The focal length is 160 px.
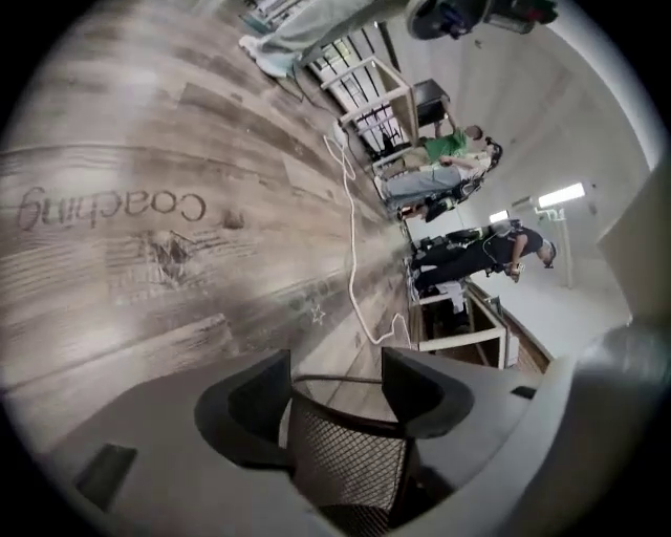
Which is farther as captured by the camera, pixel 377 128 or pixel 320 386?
pixel 377 128

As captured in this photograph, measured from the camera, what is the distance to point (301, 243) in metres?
0.276

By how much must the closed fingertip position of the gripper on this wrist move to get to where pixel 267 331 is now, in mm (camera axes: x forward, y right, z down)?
(64, -91, 22)

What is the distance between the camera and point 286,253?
239 mm

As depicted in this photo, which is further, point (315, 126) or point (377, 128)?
point (377, 128)

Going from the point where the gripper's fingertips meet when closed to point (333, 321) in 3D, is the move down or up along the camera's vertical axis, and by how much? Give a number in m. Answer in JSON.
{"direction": "down", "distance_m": 0.047}

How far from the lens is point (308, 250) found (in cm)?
29.0

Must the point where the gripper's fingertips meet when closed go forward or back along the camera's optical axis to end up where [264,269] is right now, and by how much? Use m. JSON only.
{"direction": "forward", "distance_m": 0.087}

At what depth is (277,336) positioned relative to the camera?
18.4 centimetres

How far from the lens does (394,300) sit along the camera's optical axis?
0.787m

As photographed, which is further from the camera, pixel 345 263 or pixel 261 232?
pixel 345 263

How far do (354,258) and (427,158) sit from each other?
225.4 centimetres

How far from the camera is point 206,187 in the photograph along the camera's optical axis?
146mm

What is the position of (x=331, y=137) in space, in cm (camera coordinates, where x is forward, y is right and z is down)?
(69.1, -2.8, -69.4)

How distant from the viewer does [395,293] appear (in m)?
0.852

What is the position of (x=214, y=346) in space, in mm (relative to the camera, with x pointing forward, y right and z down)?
(119, -116, 73)

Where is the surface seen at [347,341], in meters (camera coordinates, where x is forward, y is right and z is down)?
(0.315, 0.022, 0.151)

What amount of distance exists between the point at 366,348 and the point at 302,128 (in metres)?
0.710

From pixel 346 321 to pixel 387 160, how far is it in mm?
2602

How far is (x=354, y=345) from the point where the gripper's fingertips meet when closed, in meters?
0.258

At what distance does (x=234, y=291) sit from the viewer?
0.155 meters

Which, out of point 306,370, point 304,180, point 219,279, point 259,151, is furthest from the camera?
point 304,180

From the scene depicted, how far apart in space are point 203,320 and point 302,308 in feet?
0.450

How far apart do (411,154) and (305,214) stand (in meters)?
2.385

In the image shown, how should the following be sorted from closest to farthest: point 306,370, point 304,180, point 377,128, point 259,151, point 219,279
1. point 219,279
2. point 306,370
3. point 259,151
4. point 304,180
5. point 377,128

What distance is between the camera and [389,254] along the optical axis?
1012mm

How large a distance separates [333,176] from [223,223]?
47.7 centimetres
